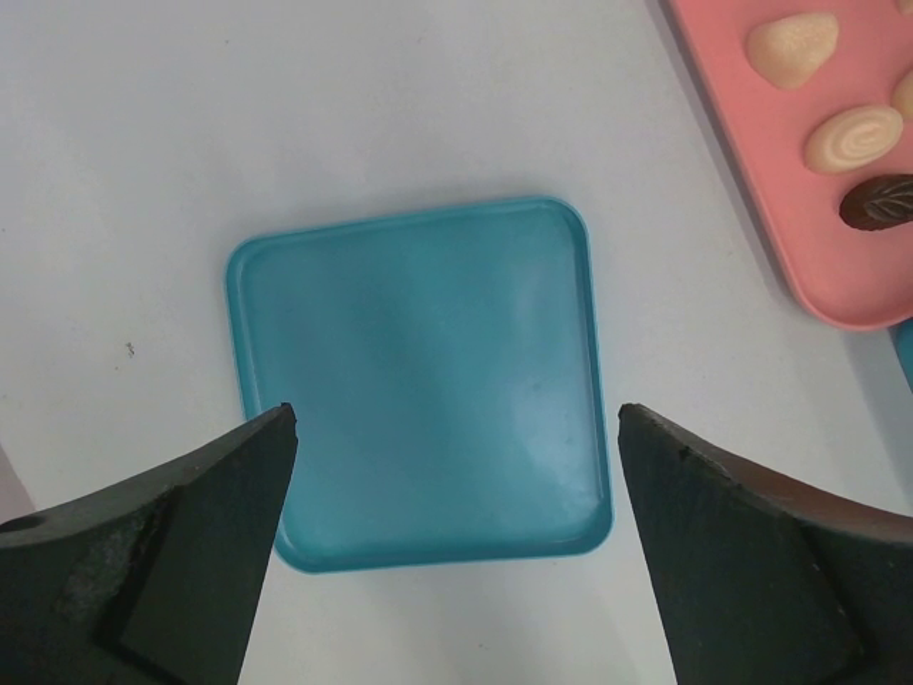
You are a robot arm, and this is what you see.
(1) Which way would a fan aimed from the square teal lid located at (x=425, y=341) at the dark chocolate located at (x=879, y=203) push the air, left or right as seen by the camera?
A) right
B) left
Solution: A
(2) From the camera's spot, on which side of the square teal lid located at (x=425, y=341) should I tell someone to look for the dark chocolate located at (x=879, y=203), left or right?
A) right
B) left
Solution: A
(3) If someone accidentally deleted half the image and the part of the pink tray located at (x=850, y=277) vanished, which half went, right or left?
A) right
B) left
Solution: A
